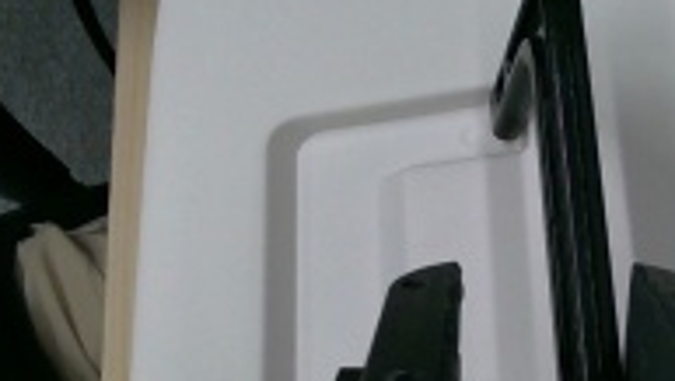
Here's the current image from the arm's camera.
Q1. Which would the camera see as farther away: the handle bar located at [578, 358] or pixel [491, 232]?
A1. Farther: pixel [491, 232]

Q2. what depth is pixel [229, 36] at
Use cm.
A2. I'd estimate 20.0 cm.

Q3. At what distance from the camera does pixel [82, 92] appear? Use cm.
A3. Depth: 131.3 cm.

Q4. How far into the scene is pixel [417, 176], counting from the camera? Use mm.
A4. 169 mm from the camera.

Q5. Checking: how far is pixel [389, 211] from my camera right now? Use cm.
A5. It's about 16.9 cm away.

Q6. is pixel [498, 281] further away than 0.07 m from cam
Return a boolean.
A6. true

